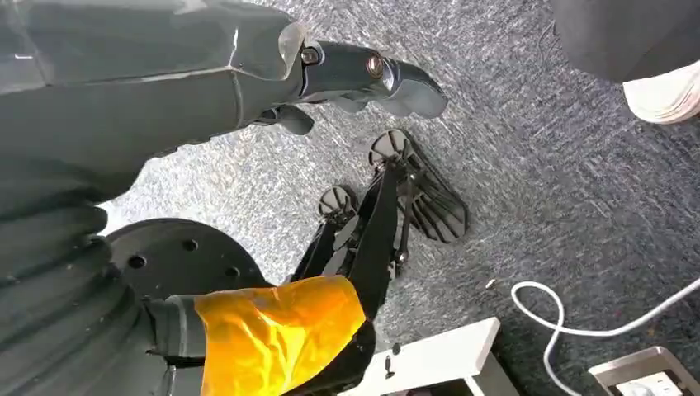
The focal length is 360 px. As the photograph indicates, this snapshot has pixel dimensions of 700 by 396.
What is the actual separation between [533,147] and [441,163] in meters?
0.16

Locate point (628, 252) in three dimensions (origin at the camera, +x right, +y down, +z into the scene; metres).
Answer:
(0.412, 0.079, 0.528)

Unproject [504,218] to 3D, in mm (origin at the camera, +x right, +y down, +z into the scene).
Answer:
(260, 32, 615)

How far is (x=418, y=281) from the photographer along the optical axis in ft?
2.44

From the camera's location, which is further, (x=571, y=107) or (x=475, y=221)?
(x=475, y=221)

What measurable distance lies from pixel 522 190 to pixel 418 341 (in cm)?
39.6

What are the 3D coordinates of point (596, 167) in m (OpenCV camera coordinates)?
(0.361, -0.048, 0.526)

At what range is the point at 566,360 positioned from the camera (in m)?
0.61

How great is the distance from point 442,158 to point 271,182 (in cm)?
46.2

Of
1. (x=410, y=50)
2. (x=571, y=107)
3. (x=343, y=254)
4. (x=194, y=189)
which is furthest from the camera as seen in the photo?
(x=194, y=189)

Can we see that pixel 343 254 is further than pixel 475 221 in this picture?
No

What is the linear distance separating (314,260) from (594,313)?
0.48 meters

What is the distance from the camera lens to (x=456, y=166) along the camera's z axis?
642mm

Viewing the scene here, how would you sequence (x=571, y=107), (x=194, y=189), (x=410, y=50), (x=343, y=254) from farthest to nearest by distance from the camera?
(x=194, y=189) → (x=410, y=50) → (x=571, y=107) → (x=343, y=254)

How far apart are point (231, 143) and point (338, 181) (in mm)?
370

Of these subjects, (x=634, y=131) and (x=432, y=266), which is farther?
(x=432, y=266)

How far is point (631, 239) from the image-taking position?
20.54 inches

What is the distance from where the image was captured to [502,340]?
67.0 cm

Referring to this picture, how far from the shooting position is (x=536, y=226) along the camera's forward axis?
0.59 meters

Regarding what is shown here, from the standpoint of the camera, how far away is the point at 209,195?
1.09 meters

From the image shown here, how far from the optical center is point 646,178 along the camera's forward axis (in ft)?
1.63

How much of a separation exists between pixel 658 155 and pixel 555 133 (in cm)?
13.3

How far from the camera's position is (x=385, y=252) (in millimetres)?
445
